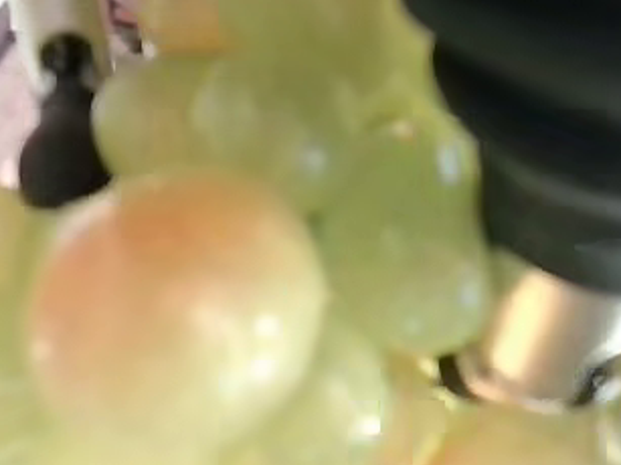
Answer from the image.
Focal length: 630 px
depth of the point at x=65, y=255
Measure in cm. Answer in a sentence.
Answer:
In camera coordinates, the point at x=65, y=255 has a depth of 6.4 cm.
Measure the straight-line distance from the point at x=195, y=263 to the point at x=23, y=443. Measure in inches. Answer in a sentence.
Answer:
Measured in 3D, the distance from the point at x=195, y=263 to the point at x=23, y=443 is 1.3 in.
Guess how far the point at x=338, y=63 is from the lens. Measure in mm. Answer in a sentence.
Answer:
The point at x=338, y=63 is at a depth of 78 mm.
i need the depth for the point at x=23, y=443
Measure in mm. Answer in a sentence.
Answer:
The point at x=23, y=443 is at a depth of 73 mm.
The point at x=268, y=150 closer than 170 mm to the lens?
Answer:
yes
